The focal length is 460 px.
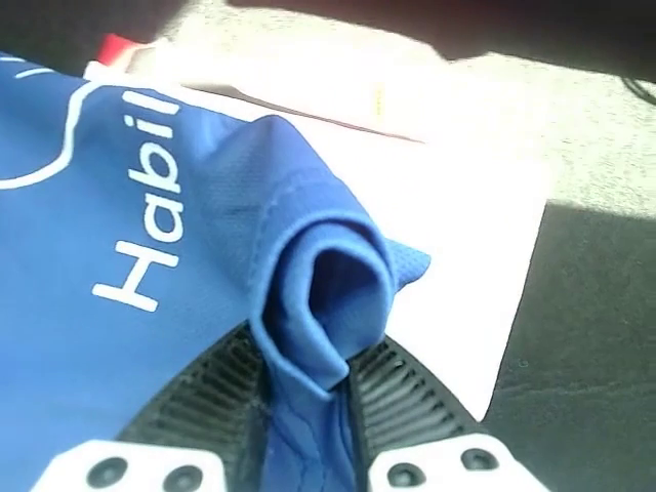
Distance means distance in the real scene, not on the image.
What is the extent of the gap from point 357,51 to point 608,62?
17.1cm

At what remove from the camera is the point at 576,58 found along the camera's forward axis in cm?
29.4

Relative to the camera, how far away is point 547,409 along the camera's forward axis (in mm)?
281

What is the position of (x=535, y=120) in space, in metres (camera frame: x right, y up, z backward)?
(0.129, 0.072, -0.285)

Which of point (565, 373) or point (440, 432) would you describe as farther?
point (565, 373)

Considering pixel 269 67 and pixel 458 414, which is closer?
pixel 458 414

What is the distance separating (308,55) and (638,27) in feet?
0.75

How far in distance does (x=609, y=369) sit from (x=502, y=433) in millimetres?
84

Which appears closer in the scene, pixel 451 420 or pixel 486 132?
pixel 451 420

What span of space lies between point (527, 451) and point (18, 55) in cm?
34.0

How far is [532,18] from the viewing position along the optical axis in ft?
0.94

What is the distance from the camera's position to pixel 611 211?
0.30 meters

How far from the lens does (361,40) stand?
257mm

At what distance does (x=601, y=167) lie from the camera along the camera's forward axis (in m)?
0.30

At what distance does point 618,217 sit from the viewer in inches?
11.75

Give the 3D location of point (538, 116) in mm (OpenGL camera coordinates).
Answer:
(132, 74, -285)

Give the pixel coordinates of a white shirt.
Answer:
(461,227)

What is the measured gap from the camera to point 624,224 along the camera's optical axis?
0.30m
